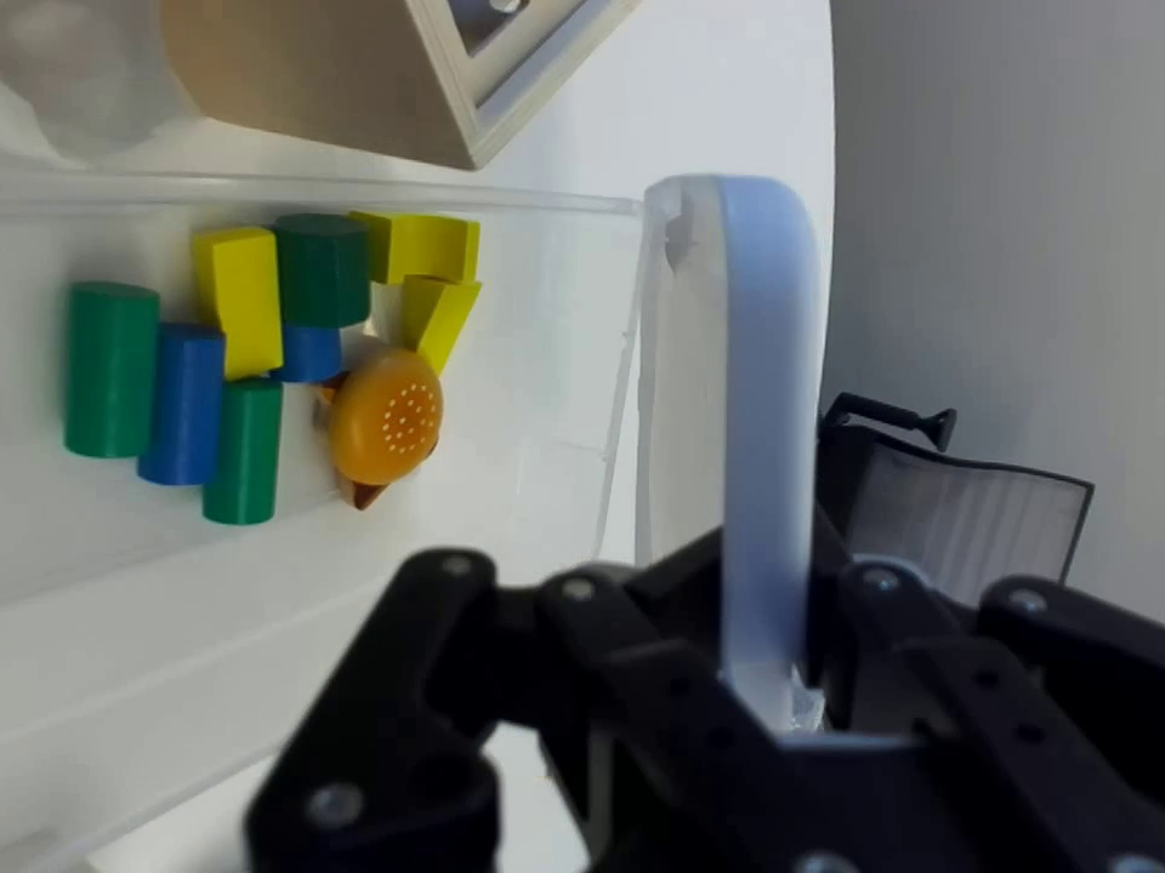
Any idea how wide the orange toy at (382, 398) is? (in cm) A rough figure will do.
7 centimetres.

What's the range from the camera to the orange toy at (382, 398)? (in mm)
453 millimetres.

